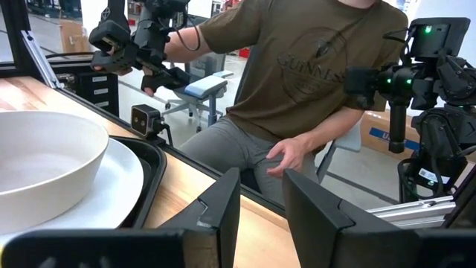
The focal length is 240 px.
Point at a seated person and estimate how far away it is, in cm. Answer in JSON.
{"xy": [298, 88], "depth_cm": 58.8}
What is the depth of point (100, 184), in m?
0.283
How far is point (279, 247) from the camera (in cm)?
25.5
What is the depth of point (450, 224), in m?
0.232
